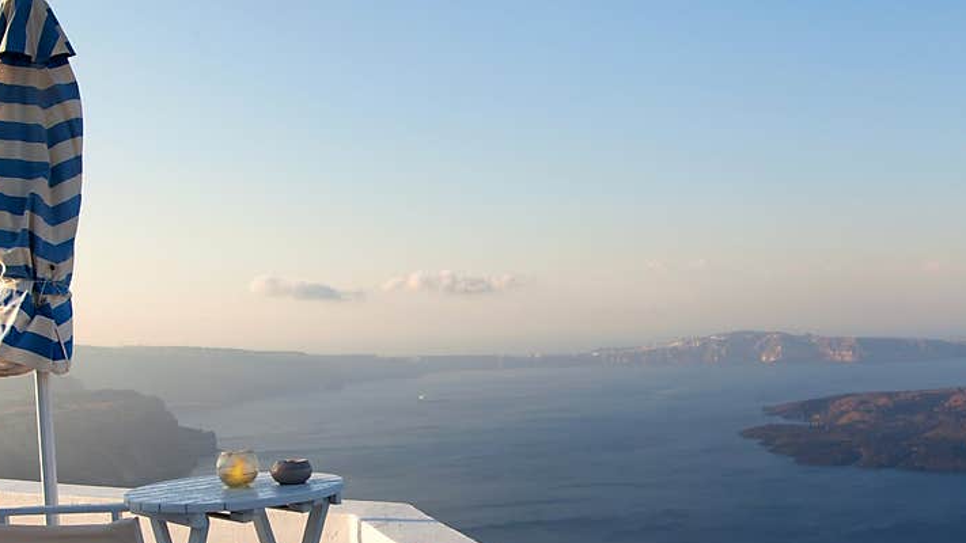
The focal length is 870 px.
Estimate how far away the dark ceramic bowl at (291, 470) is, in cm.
291.8
